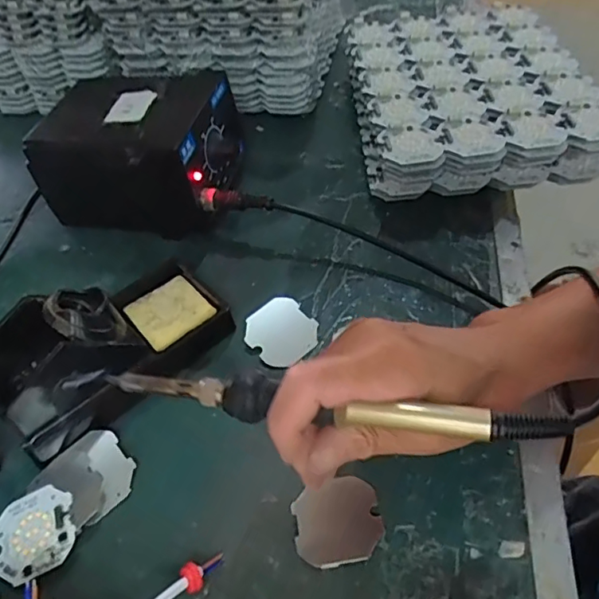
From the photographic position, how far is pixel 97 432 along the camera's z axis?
0.332 m

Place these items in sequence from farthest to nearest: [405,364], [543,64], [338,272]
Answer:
[543,64], [338,272], [405,364]

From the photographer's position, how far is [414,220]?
1.454ft

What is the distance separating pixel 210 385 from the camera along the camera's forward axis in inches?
9.96

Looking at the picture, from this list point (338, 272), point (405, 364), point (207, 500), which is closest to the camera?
point (405, 364)

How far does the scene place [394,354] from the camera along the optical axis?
0.230m

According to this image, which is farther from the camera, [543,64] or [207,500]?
[543,64]

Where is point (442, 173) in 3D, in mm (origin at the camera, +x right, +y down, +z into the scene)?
(119, -105, 448)

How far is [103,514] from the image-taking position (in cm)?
31.0

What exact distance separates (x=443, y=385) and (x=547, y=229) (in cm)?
130.8

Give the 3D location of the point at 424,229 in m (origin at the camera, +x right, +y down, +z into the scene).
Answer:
(0.101, -0.056, 0.435)

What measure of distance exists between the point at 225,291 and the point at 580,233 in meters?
1.273

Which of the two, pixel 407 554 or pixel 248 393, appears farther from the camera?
pixel 407 554

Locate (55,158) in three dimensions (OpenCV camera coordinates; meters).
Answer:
(-0.188, -0.109, 0.415)

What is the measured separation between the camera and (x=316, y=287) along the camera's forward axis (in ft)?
1.338

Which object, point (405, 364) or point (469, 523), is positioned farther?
point (469, 523)

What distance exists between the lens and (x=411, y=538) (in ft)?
0.955

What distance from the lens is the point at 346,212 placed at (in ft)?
1.495

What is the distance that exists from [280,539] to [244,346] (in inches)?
5.08

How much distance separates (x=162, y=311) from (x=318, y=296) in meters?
0.114

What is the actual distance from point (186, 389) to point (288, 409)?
58 mm

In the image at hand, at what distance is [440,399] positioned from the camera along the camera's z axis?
0.231m

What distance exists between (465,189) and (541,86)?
0.112 metres
